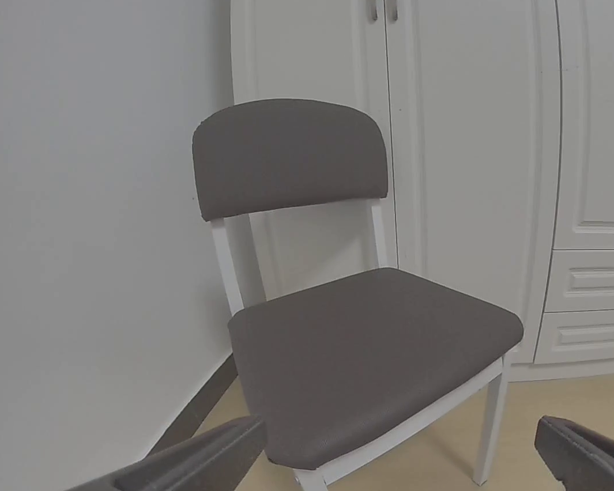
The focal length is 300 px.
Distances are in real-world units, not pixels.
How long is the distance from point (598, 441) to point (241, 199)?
54.4 cm

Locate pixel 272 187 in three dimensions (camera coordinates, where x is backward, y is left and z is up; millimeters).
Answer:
(-550, 63, 105)

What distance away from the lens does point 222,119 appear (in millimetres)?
521

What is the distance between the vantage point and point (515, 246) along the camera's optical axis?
0.604 meters

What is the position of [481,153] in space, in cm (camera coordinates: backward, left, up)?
(-58.4, -37.8, 21.9)

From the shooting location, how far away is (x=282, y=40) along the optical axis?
68.1cm

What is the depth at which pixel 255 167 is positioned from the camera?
538 mm

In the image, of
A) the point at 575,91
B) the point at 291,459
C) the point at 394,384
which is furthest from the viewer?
the point at 575,91

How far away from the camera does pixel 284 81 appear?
27.92 inches

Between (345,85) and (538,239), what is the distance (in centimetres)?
59.4

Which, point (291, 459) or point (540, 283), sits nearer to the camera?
point (291, 459)

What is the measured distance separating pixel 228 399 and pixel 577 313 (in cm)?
111.9

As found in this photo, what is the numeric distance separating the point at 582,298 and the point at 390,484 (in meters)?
0.694

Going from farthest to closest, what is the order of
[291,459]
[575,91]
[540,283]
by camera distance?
[540,283] → [575,91] → [291,459]

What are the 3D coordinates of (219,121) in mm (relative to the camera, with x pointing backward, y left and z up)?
(-520, 159, 214)

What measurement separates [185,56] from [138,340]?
81.8 centimetres

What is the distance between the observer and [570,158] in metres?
0.499

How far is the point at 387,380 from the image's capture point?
302 mm

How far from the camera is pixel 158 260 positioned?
2.652 ft

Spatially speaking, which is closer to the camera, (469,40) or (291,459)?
(291,459)

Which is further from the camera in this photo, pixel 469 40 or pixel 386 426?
pixel 469 40

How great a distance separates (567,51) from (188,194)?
107.2 cm

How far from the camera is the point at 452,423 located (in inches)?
25.21
